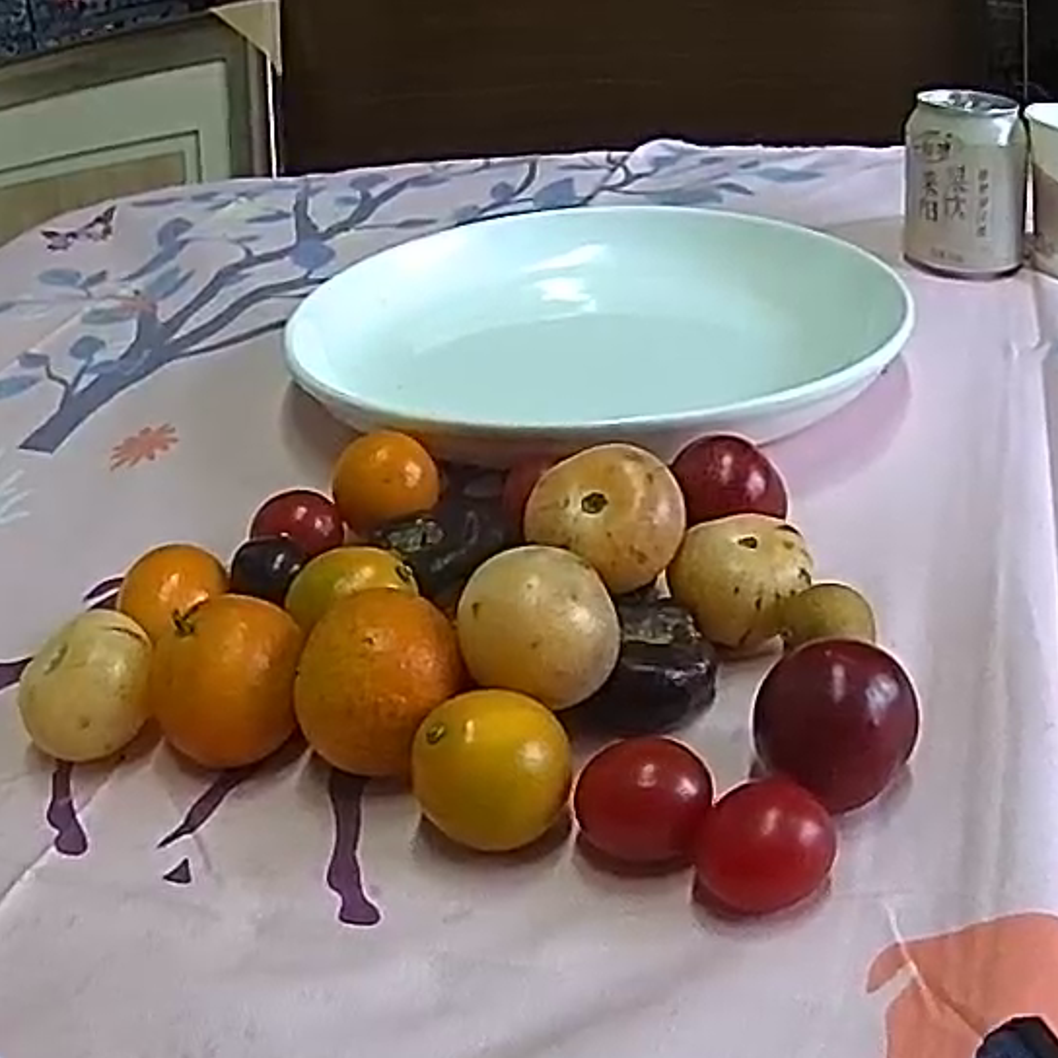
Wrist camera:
If the gripper drifted off the orange @ [384, 666] and ended up over the red tomato @ [761, 850], which way did it drift, right or left?
A: right
B: left
A
Suppose the gripper picks items starting from the bottom of the frame and working up. Which of the red tomato @ [761, 850] or the orange @ [384, 666] does it pick second?
A: the orange
B: the red tomato
A
On a centred gripper, which side is a bumper pad against the red tomato @ [761, 850] least needed, left or right?
A: right
B: left
B
In standard image coordinates, where y grows downward, which of the orange @ [384, 666] or the red tomato @ [761, 850] has the larger y value?
A: the red tomato
B: the orange
A
